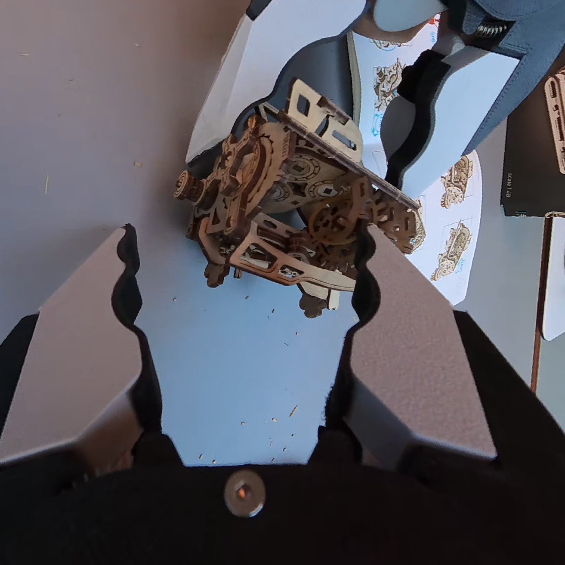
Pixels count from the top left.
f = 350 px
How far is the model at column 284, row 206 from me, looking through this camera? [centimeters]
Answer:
about 18 cm
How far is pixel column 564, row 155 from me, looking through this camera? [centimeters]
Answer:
about 32 cm
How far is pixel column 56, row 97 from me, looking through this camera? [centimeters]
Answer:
about 13 cm
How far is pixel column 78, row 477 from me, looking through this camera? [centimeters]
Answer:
about 6 cm
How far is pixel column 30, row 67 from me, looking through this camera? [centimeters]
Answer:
about 12 cm
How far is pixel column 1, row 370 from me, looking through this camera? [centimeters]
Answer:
about 7 cm
